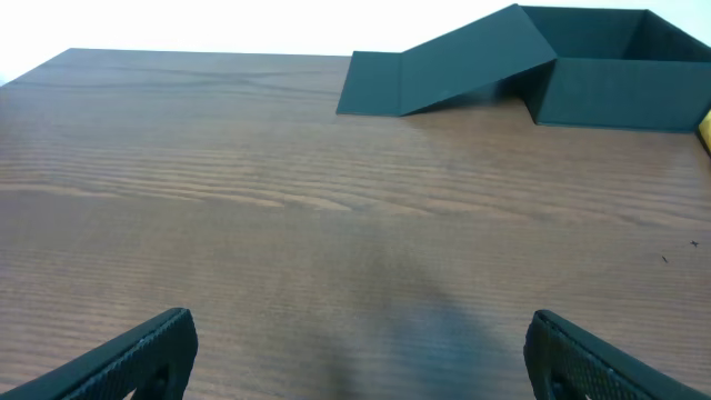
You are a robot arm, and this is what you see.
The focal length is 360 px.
Question: What's the 3D distance the spot at pixel [197, 42] to the spot at pixel [414, 41]?
Answer: 36.4 centimetres

Question: Which of the spot at pixel [197, 42] and the spot at pixel [29, 358] is at the front, depth-wise?
Answer: The spot at pixel [29, 358]

Question: If I'm looking through this camera, how far away is the spot at pixel [202, 242]?
Answer: 30.1 centimetres

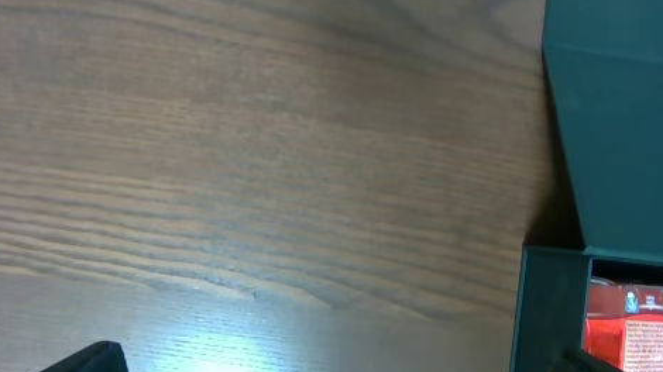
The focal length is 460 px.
Question: What's the 3D distance the spot at pixel [311, 358] to the spot at pixel [645, 316]?
Answer: 22.9 centimetres

Question: Which of the spot at pixel [48, 350] and the spot at pixel [645, 316] is at the front, depth-wise?
Answer: The spot at pixel [645, 316]

Question: If I'm looking through this camera, how far away is the spot at pixel [311, 358]?
Answer: 34.8 centimetres

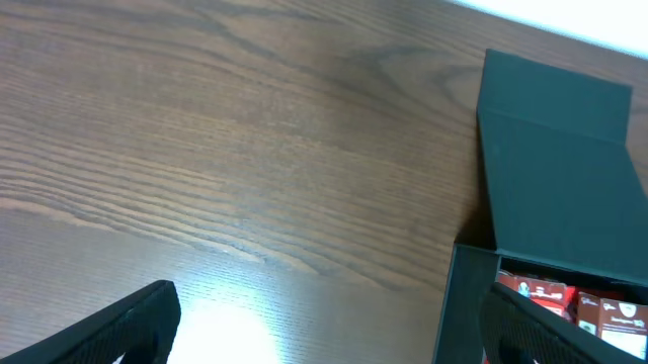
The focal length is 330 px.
Question: What's the 3D distance the spot at pixel [629, 20] to the spot at pixel [480, 118]?
Answer: 22.3 centimetres

Question: If I'm looking through this camera, how far away is the spot at pixel [148, 168]?
Answer: 35.3 centimetres

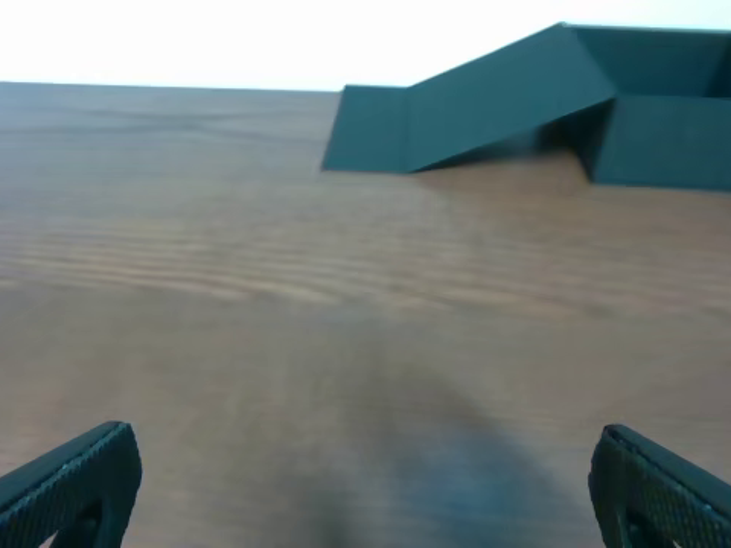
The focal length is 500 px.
Question: What's the 3D distance the spot at pixel [381, 244] to the spot at pixel [428, 449]?
Answer: 16.8 centimetres

Question: If I'm looking through this camera, how far away is the spot at pixel [381, 244]?
Answer: 37.6 centimetres

